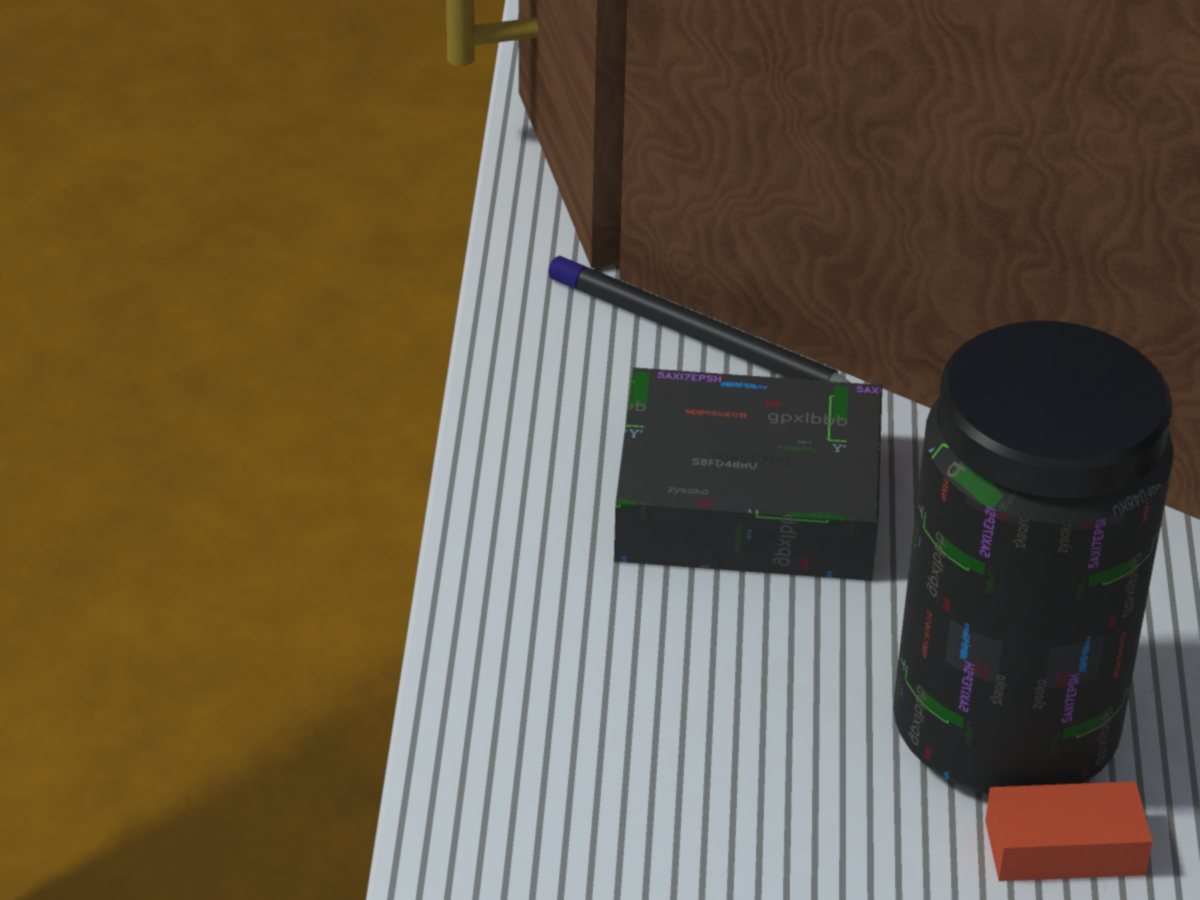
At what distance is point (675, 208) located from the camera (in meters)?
1.125

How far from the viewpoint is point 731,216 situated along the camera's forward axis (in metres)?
1.112

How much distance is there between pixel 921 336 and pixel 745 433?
0.083 metres

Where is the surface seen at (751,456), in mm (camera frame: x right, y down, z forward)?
(52, 2, 1044)

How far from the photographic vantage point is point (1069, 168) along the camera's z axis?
1013mm

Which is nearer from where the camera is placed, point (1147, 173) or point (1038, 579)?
point (1038, 579)

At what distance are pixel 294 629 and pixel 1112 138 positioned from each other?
1159 millimetres

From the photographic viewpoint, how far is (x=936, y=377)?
3.606 feet

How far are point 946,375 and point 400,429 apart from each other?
1.351 meters

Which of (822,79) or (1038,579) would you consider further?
(822,79)

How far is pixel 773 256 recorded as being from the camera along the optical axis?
1.111m

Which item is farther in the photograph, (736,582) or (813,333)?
(813,333)

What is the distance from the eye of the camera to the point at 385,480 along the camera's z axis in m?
2.187

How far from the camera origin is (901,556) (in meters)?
1.049

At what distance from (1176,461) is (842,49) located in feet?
0.600

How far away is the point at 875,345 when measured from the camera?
3.633 ft

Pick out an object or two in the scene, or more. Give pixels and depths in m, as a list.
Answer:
- jar [1032,555]: 0.891 m
- box [750,474]: 1.037 m

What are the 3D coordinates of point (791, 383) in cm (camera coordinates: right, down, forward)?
(6.7, -2.3, 107.4)
